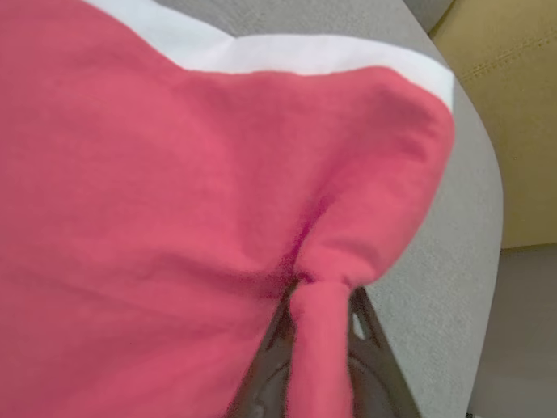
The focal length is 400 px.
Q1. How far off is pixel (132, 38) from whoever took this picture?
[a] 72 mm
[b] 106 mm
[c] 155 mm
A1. c

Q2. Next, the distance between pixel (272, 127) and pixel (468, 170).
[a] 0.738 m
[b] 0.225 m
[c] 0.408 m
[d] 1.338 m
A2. b

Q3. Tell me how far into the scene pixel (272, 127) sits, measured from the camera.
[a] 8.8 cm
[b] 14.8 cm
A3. b

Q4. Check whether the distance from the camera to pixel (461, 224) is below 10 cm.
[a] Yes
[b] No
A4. b

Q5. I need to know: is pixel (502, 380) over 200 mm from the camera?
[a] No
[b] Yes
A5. b

